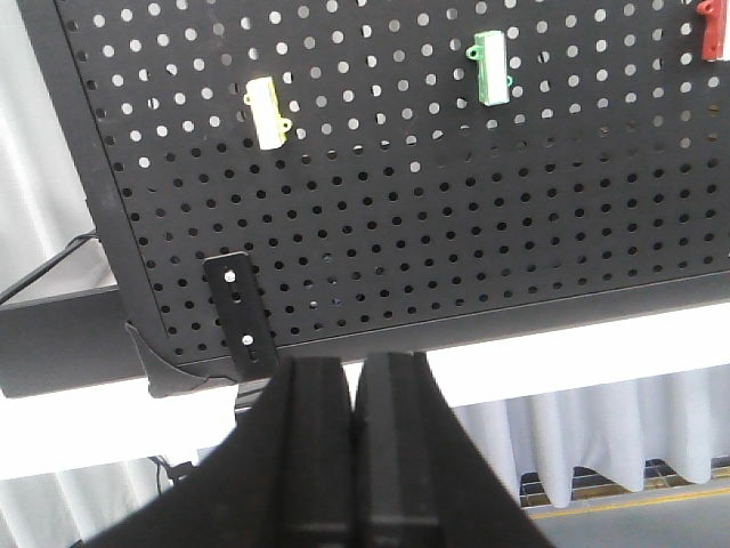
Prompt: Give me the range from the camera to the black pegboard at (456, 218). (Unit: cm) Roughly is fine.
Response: 35 cm

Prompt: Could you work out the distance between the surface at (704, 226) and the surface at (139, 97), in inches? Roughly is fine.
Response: 14 in

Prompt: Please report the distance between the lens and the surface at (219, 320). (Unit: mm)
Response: 371 mm

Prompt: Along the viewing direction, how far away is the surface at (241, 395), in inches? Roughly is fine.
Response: 15 in

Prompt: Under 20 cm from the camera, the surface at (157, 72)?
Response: no

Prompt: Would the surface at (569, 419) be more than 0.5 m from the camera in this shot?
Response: yes

